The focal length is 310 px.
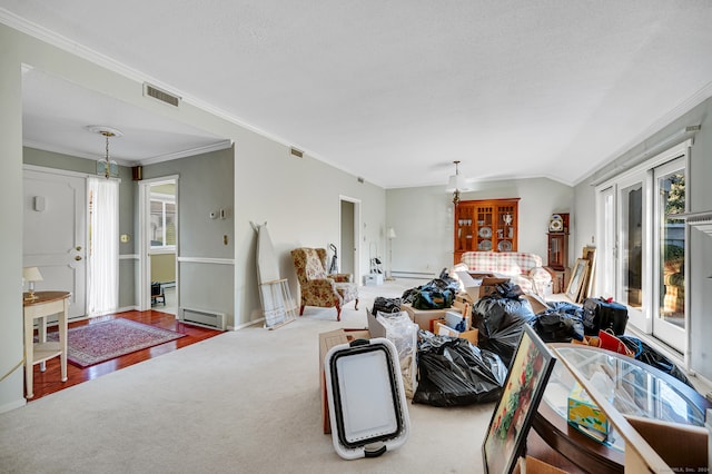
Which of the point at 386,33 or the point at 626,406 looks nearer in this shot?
the point at 626,406

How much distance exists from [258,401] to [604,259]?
5.75 meters

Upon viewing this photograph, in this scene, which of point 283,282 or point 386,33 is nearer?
point 386,33

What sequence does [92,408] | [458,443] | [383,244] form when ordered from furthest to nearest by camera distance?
[383,244], [92,408], [458,443]

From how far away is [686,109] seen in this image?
111 inches

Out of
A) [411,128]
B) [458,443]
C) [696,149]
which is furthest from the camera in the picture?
[411,128]

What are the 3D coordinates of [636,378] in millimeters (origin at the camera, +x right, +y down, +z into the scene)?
(1287, 650, 1415)

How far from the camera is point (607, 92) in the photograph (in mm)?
2918

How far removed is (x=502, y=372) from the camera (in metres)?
2.17

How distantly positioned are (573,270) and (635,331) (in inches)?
96.8

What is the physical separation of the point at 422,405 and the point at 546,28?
2.67 m

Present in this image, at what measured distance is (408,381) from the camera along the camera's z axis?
2.23 meters

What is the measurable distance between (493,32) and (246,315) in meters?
3.88

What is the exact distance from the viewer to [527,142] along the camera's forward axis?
4.69m

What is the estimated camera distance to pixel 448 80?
2.78 meters

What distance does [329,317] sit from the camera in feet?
14.7

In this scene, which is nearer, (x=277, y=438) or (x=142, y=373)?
(x=277, y=438)

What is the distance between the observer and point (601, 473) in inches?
36.4

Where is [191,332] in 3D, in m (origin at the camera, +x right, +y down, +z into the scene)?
(-2.03, 1.18, 3.82)

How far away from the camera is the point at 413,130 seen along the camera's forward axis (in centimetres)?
414

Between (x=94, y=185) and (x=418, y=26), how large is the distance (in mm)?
4974

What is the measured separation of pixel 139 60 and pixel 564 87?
3.73 m

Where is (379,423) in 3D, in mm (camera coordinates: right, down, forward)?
(134, 1044, 1730)
